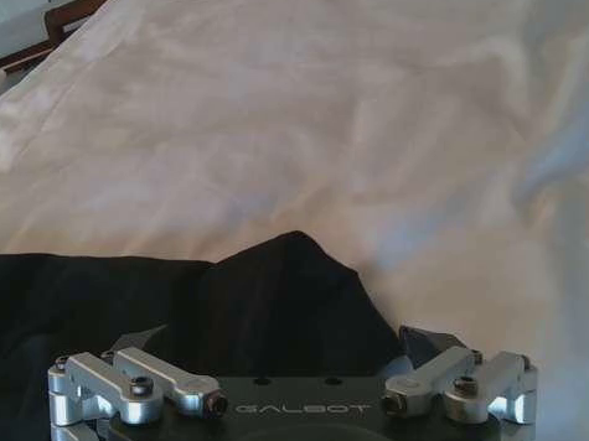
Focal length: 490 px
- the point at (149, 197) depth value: 38 centimetres
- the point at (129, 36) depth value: 75 centimetres
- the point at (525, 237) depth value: 23 centimetres
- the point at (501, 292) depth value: 22 centimetres
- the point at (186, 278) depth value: 28 centimetres
